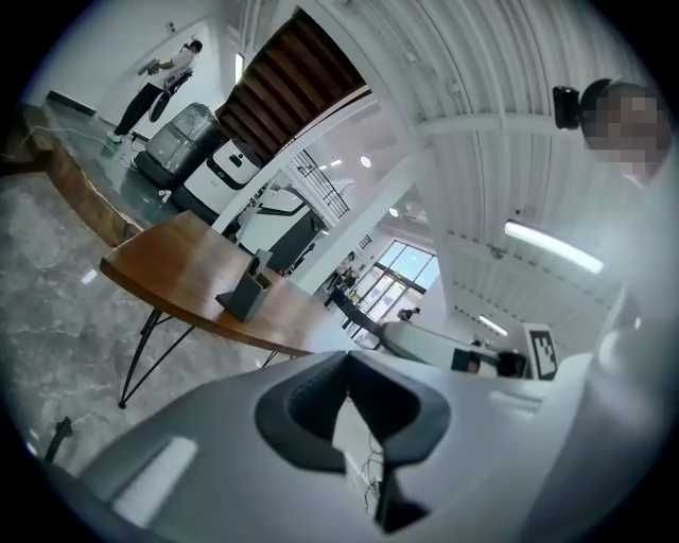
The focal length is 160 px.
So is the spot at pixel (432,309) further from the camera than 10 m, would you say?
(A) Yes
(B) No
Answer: (B) No
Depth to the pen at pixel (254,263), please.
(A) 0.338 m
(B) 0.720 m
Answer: (A) 0.338 m
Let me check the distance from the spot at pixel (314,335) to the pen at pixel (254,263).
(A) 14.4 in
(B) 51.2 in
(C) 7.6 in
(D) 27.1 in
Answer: (A) 14.4 in
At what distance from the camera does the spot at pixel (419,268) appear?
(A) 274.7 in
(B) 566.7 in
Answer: (A) 274.7 in
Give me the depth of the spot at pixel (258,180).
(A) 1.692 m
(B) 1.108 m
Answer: (B) 1.108 m
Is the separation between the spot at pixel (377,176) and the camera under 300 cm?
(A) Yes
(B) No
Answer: (B) No
